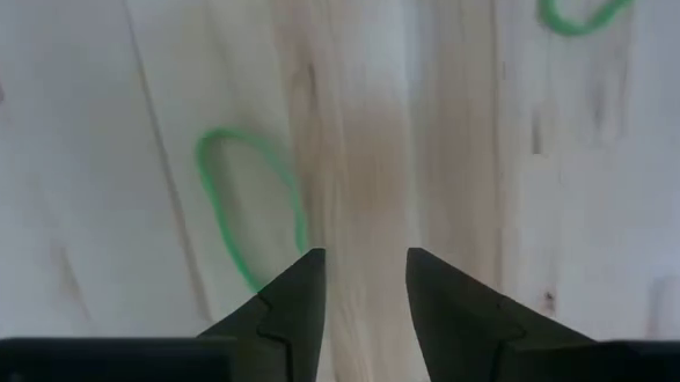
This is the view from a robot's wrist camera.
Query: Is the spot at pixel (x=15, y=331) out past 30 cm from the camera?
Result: no
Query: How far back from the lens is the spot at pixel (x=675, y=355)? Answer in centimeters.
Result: 3.5 cm
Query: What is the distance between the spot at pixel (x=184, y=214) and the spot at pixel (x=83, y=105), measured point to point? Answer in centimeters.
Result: 4.8 cm
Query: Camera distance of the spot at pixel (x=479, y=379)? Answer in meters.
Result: 0.065 m
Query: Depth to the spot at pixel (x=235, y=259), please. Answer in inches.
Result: 5.6 in
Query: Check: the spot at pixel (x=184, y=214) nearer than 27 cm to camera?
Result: yes
